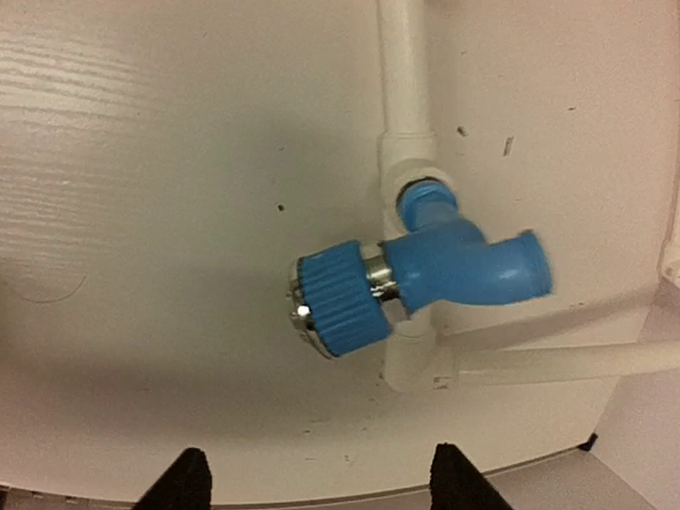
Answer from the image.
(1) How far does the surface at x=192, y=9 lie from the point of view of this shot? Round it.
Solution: 18 cm
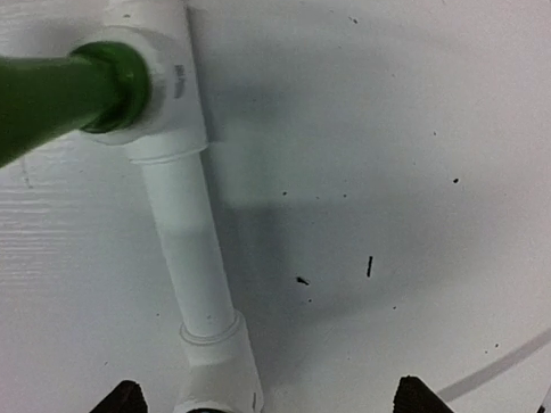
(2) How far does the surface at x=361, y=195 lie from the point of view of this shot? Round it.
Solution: 22 cm
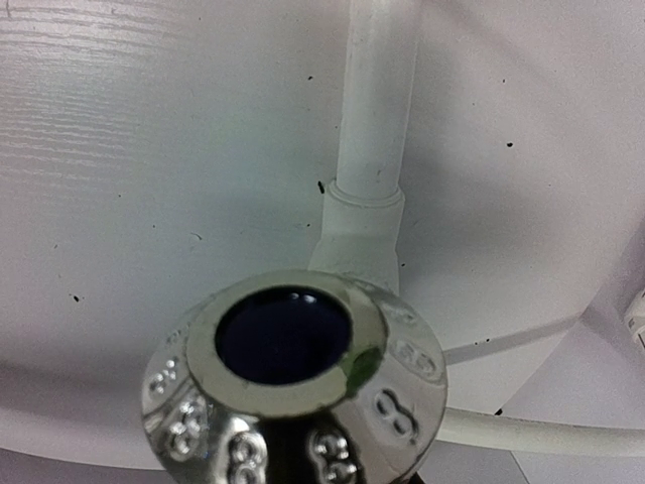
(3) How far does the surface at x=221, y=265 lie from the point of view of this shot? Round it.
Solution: 16 cm
